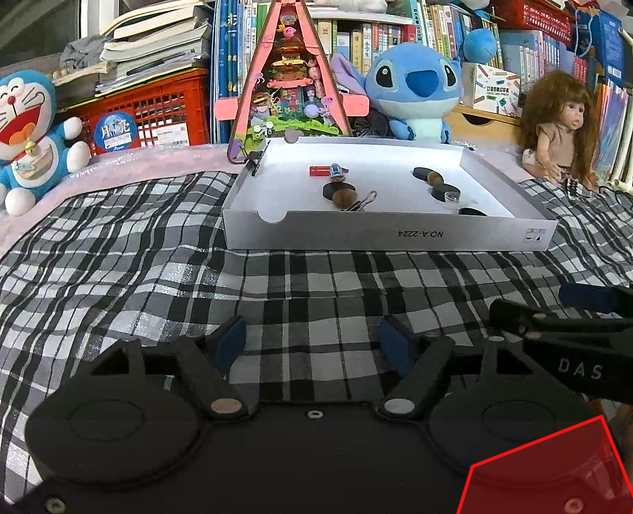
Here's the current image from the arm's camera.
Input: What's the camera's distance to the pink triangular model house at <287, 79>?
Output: 35.9 cm
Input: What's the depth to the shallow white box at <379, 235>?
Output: 21.4 cm
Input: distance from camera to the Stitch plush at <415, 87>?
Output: 34.4 cm
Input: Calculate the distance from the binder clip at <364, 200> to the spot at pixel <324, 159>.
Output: 12.4 cm
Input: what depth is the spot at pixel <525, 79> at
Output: 42.5 cm
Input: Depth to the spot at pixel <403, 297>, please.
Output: 18.5 cm
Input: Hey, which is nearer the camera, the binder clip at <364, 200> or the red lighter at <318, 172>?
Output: the binder clip
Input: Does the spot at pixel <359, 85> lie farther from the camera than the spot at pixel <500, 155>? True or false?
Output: false
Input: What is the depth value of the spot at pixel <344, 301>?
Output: 18.3 cm
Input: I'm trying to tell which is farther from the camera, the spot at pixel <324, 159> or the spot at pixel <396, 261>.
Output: the spot at pixel <324, 159>
